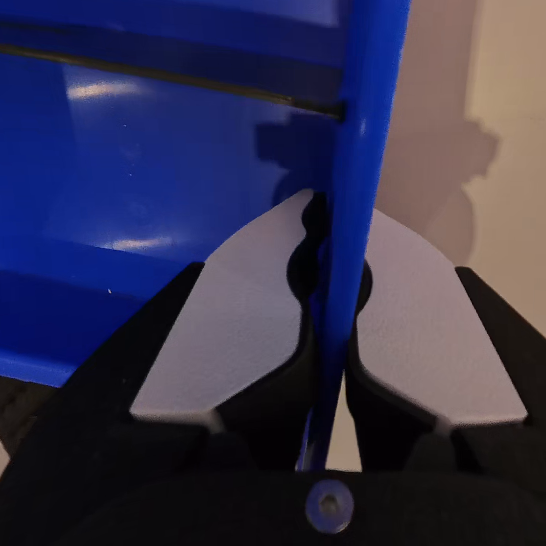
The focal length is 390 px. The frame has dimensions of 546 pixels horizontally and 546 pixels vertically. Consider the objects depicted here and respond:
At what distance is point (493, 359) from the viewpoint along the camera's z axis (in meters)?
0.069

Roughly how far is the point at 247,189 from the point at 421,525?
14.7cm

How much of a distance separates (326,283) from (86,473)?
0.056 metres

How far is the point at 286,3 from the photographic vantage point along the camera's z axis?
0.131 m

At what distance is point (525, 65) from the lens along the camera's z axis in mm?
121

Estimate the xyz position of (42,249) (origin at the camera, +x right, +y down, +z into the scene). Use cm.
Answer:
(-11.6, -1.5, 22.8)

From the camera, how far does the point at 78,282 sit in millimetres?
234

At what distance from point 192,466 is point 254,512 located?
0.050ft

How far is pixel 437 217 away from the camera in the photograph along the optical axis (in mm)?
161

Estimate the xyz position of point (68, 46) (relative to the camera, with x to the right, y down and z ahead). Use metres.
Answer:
(-0.078, -0.091, 0.162)

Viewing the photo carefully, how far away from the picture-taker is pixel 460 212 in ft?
0.514

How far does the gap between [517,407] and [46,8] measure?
20.2cm

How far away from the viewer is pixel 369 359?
7.2 centimetres

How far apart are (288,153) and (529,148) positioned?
9.6 cm

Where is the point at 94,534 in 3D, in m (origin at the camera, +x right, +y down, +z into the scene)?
(-0.020, 0.030, 0.053)

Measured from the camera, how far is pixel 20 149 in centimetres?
19.8

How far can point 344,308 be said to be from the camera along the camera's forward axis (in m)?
0.084
